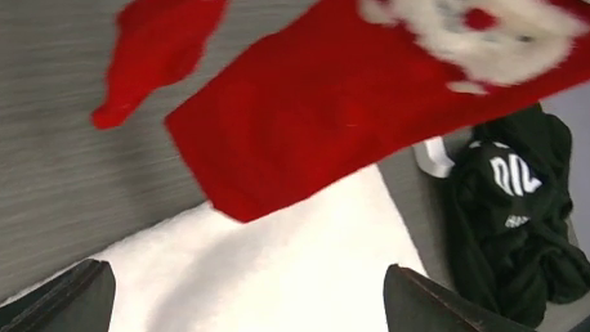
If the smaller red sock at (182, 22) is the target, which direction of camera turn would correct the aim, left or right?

left

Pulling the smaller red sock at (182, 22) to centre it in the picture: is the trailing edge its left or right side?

left

